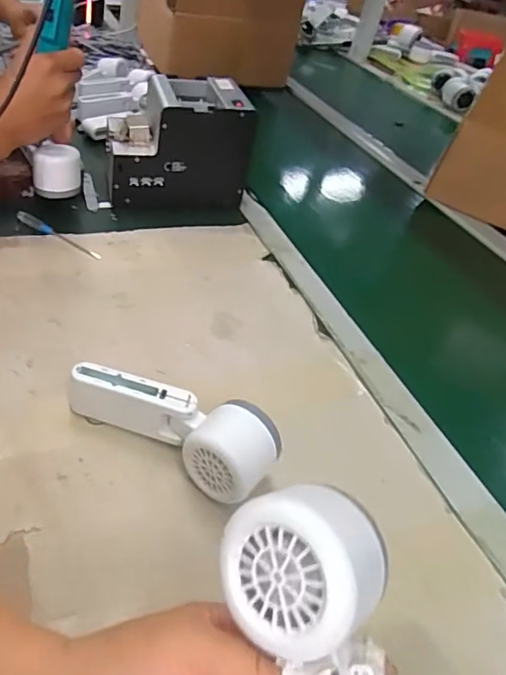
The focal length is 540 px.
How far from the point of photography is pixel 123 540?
0.408m

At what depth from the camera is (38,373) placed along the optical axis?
467 millimetres

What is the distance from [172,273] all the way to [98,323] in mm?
121

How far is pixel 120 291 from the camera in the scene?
565 millimetres

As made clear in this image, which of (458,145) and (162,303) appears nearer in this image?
(162,303)

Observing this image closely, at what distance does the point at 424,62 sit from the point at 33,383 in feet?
5.272

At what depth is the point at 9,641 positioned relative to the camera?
246 mm

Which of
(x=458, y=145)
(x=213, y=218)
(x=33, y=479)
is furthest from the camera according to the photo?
(x=458, y=145)

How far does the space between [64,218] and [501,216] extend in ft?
2.155

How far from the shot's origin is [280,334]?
0.574 metres

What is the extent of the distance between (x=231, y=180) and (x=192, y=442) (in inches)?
16.36

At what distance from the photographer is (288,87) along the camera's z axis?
1.237 m

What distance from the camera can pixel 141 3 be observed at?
3.508ft

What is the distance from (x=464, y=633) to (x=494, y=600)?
0.034 m

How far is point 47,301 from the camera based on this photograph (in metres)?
0.532

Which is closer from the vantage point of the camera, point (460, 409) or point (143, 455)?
point (143, 455)

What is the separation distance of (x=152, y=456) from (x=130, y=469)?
1.9cm

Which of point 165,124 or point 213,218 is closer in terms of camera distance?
point 165,124

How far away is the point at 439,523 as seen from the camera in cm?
45.8

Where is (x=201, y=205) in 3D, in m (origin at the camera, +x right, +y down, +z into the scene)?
(-0.074, -0.186, 0.733)

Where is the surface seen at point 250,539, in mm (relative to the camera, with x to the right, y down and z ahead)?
(-4, 80, 242)

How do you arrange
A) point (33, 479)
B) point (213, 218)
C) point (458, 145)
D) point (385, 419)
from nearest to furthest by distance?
1. point (33, 479)
2. point (385, 419)
3. point (213, 218)
4. point (458, 145)

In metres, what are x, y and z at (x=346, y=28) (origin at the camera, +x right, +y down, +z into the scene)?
(0.288, -0.977, 1.656)
